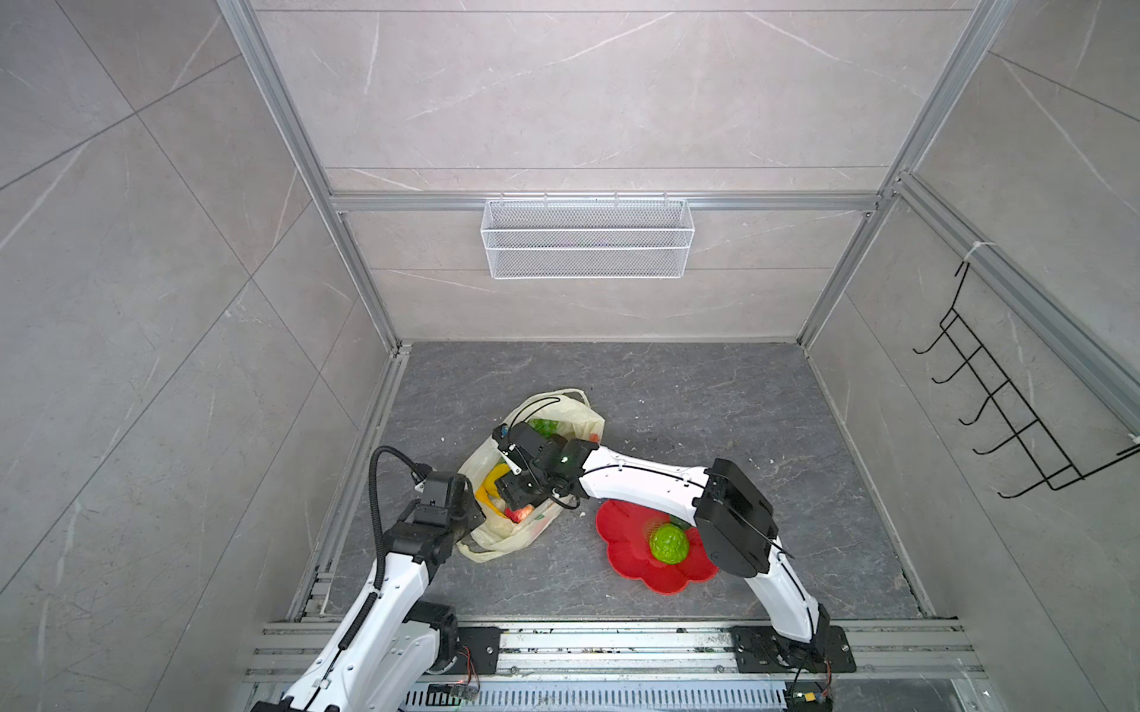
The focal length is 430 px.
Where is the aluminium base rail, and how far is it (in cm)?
(523, 666), 74.1 cm
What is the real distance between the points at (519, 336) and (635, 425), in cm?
44.2
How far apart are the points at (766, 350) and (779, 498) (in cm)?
45.2
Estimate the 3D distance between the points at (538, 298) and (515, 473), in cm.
54.2
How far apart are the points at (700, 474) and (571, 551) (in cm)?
42.1
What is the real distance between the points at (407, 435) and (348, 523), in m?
0.224
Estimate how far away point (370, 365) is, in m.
1.177
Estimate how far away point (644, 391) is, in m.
1.123
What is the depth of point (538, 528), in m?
0.838
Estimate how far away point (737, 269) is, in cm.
108.9
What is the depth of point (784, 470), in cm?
97.9
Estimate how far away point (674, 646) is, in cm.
76.6
